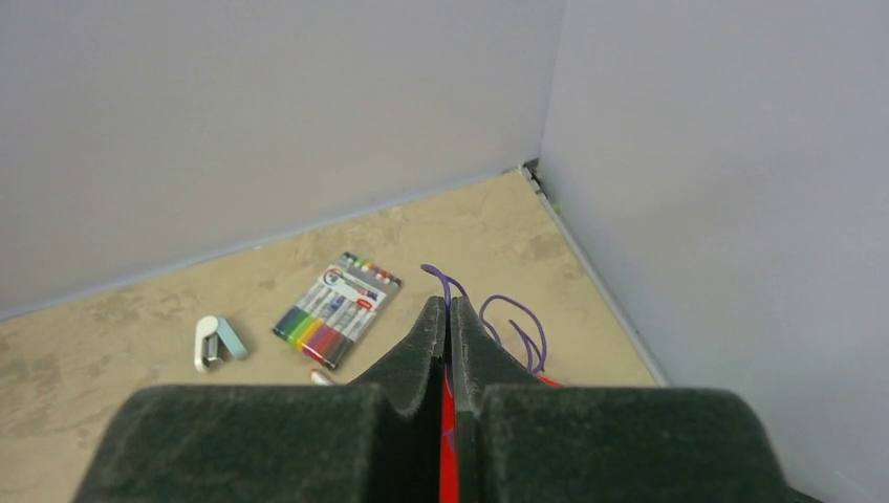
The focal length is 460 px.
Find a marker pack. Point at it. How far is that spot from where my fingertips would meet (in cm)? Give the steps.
Where the fingertips would meet: at (447, 305), depth: about 15.0 cm
Marker pack: at (325, 322), depth: about 55.6 cm
Forward = object depth - fingertip depth = 55.6 - 15.0 = 40.6 cm
Right of the fingertips: about -15.4 cm
Down from the fingertips: about 6.2 cm
Straight-line distance = sqrt(forward^2 + right^2 + down^2) = sqrt(40.6^2 + (-15.4)^2 + 6.2^2) = 43.9 cm
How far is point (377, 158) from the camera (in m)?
0.61
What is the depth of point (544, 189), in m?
0.74
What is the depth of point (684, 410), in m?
0.03
